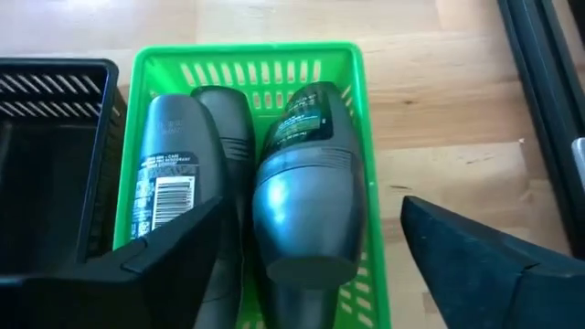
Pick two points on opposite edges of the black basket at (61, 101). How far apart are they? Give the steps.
Physical size: about 11.9 cm
Edge pixels: (63, 59), (63, 265)
Size in the image = 265 - 59 = 206 px
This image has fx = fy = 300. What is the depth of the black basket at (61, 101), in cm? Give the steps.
Depth = focal length * physical size / size in the image = 300 * 11.9 / 206 = 17.3 cm
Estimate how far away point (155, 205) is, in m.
0.116
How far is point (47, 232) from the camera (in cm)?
18.0
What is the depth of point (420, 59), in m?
0.212
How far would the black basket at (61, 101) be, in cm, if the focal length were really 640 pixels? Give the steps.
Depth = focal length * physical size / size in the image = 640 * 11.9 / 206 = 37.0 cm
